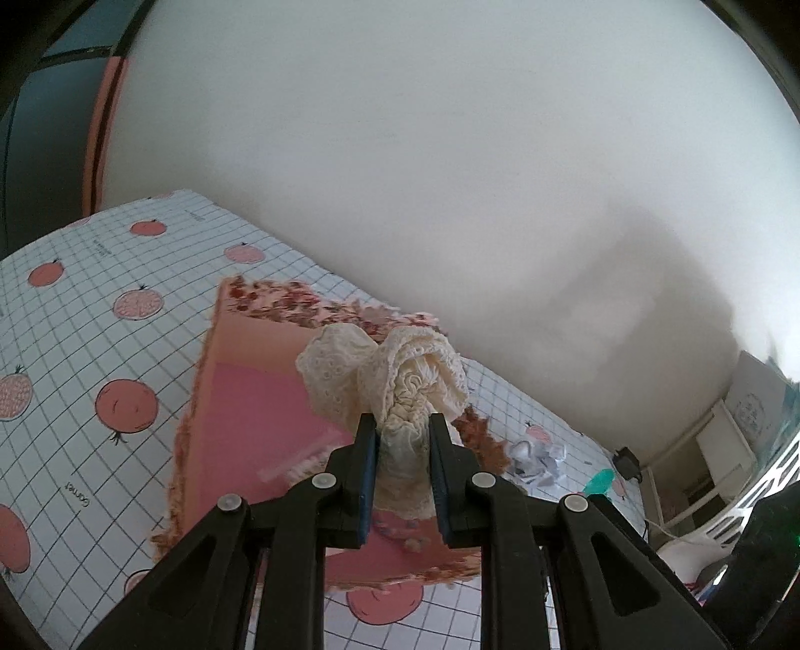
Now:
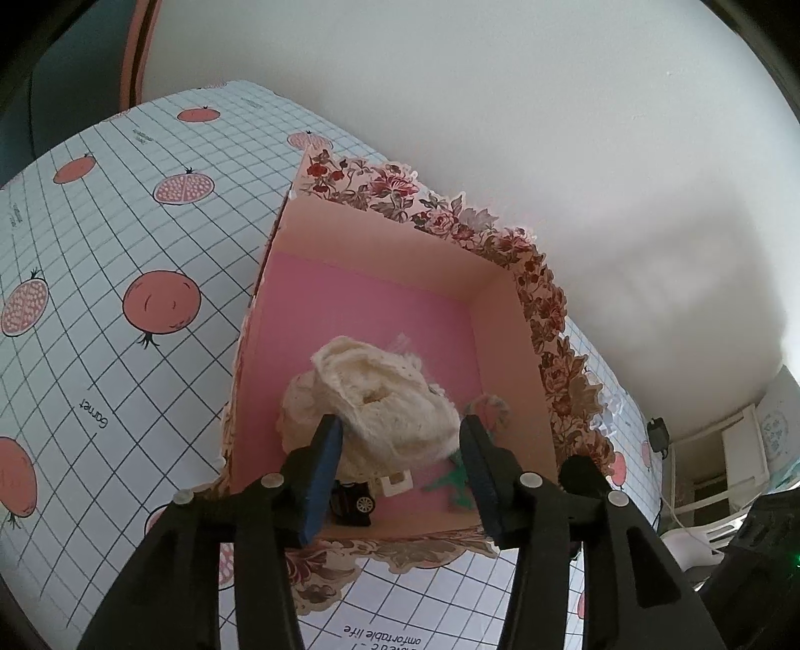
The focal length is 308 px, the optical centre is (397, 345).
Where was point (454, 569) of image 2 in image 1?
[410, 623]
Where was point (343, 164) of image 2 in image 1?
[256, 286]
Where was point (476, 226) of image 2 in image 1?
[379, 320]
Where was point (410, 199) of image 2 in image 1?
[316, 308]
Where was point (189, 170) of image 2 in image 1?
[142, 286]
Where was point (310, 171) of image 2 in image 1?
[232, 294]
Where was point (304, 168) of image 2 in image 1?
[226, 292]
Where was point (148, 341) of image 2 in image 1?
[118, 439]
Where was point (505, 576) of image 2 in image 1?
[469, 626]
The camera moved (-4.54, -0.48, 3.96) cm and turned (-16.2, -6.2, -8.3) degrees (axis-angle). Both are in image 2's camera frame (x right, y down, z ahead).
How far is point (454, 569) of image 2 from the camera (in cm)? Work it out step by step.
Same point in image 1: (410, 623)
Lens distortion: too large to triangulate
Depth by eye ≈ 20.5 cm
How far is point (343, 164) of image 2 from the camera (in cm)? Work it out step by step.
Same point in image 1: (256, 286)
Lens distortion: too large to triangulate
Depth by eye ≈ 18.8 cm
